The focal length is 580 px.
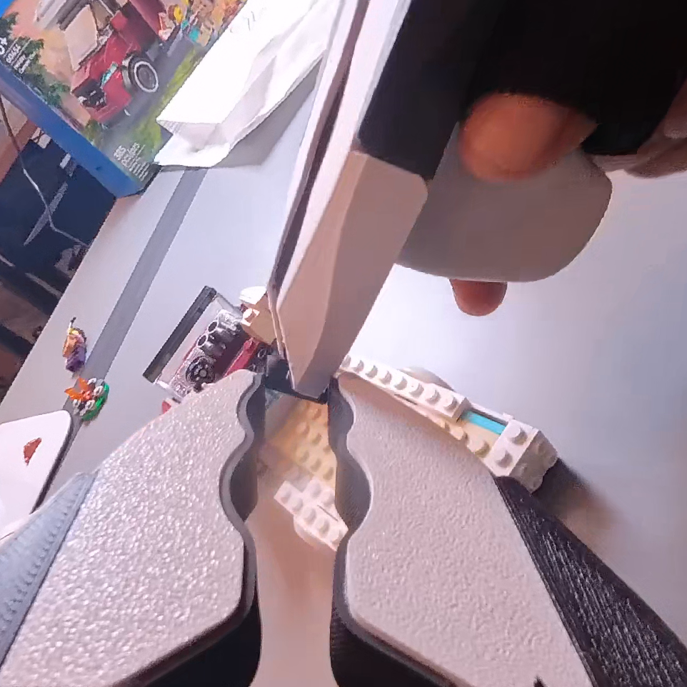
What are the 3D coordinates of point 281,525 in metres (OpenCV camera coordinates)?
(-0.027, 0.078, 0.229)

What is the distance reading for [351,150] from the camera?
101 millimetres

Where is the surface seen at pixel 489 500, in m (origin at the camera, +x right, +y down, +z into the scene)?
(0.022, 0.026, 0.089)

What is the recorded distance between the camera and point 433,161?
0.102 meters

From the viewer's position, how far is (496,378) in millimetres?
211

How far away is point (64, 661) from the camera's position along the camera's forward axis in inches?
2.32

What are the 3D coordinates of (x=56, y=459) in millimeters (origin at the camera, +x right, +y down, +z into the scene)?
(-205, 85, 385)

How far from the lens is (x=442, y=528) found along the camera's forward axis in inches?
3.28

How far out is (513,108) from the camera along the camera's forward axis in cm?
9.8

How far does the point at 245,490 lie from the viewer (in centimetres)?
9.9

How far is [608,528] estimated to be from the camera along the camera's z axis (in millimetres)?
159

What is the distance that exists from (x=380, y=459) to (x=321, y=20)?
1.534 ft

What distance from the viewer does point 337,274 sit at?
11.2cm
